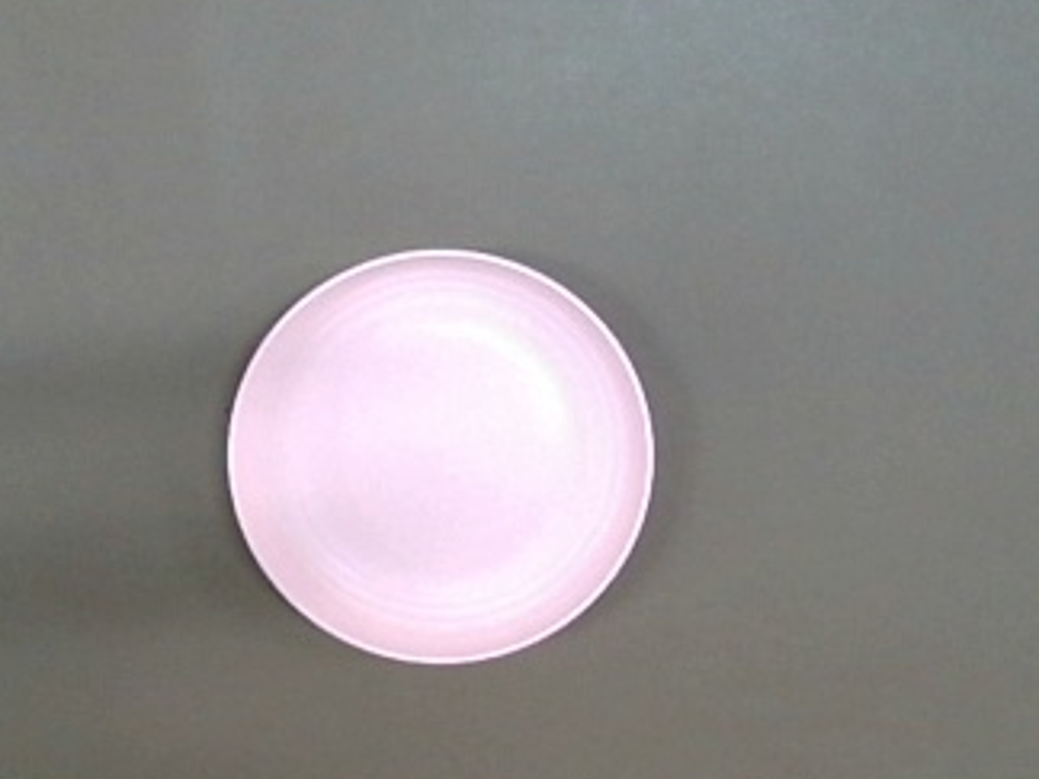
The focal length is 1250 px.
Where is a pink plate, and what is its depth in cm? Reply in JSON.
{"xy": [444, 463], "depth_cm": 59.1}
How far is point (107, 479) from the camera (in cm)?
60.3
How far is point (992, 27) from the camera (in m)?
0.567
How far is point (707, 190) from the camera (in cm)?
57.9
